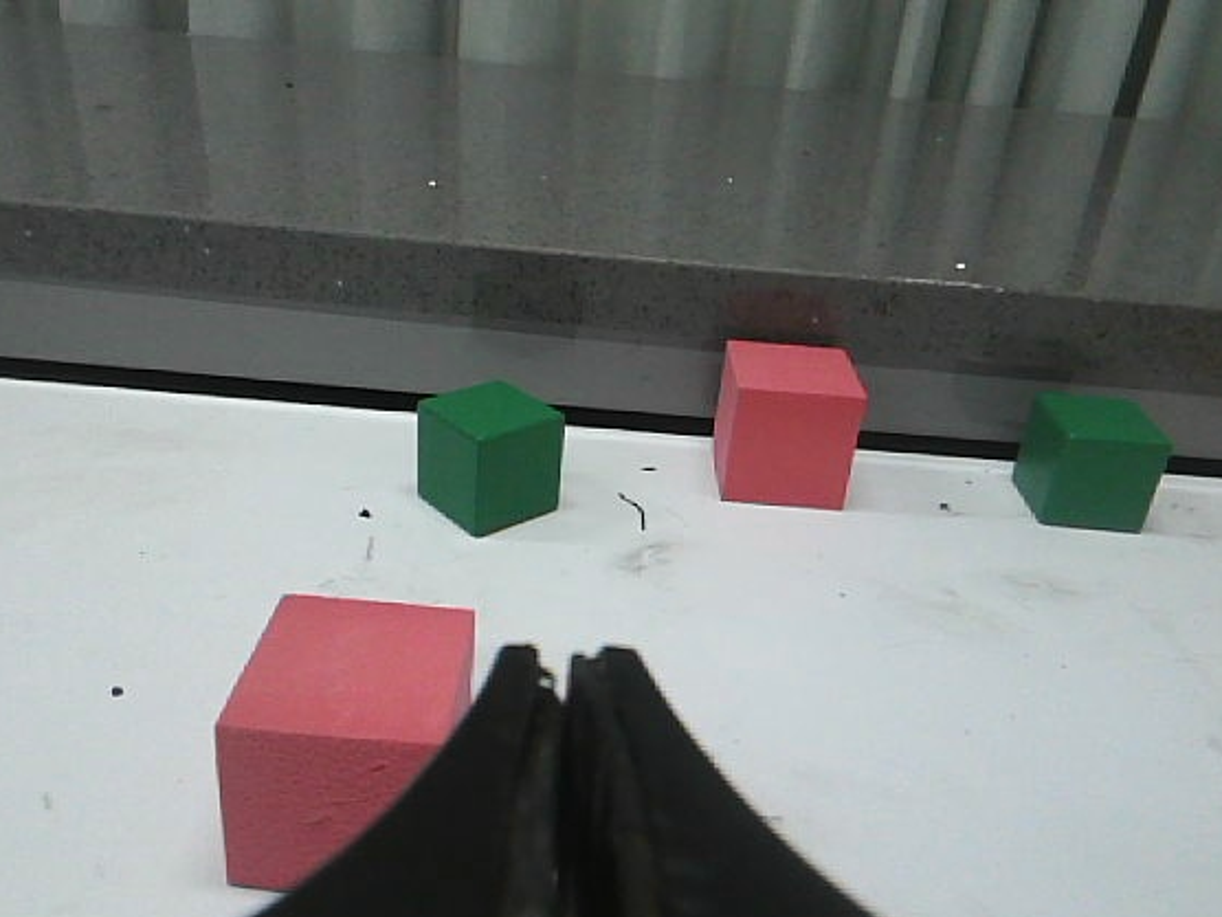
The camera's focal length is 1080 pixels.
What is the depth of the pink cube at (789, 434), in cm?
54.0
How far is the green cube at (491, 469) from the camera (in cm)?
49.6
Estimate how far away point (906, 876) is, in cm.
32.5
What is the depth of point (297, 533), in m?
0.468
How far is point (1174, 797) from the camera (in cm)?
36.5
